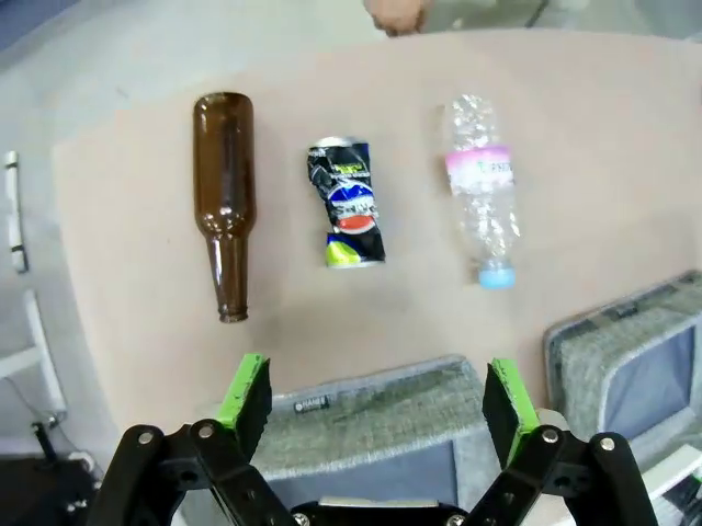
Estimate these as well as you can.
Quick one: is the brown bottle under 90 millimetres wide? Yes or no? Yes.
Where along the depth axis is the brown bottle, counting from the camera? I'd say 305 millimetres.
